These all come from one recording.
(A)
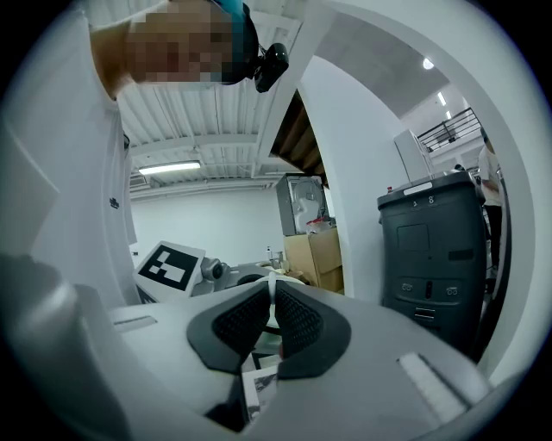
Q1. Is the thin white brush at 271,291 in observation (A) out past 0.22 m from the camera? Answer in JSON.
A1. {"answer": false}

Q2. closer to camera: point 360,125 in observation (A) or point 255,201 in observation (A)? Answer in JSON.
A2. {"answer": "point 360,125 in observation (A)"}

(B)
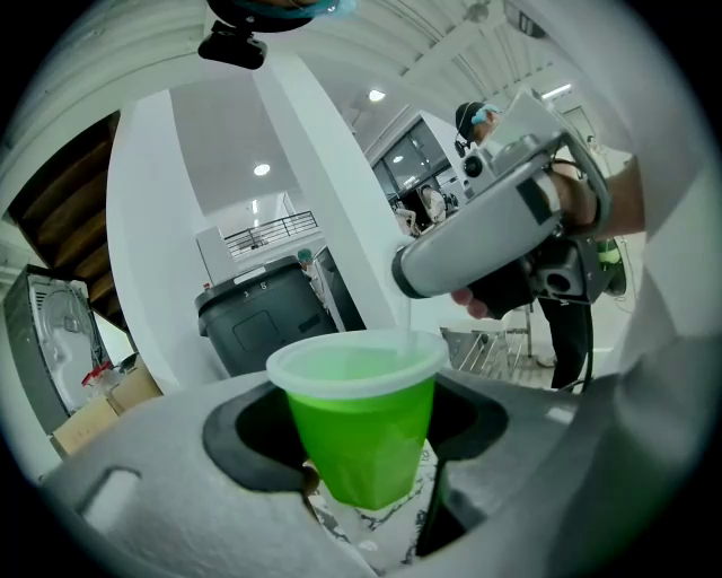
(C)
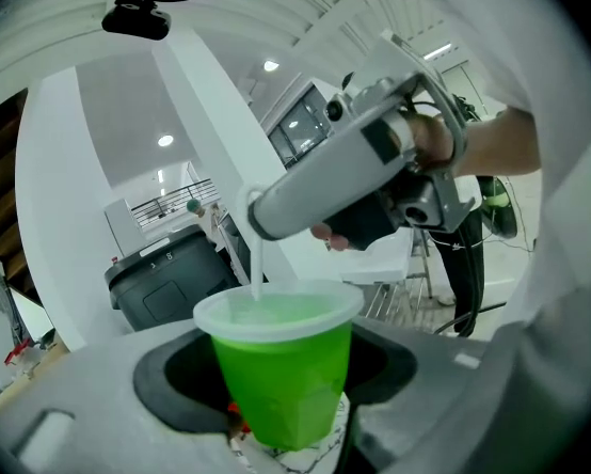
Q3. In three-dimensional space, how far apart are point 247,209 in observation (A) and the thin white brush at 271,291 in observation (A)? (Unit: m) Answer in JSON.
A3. {"answer_m": 3.80}

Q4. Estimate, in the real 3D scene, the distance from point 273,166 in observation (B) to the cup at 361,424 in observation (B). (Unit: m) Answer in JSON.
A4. {"answer_m": 4.95}

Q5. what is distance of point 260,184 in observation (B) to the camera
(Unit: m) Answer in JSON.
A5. {"answer_m": 3.55}

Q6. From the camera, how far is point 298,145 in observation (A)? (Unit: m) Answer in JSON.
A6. {"answer_m": 2.17}

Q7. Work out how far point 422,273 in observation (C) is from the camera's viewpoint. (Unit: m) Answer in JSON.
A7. {"answer_m": 1.32}

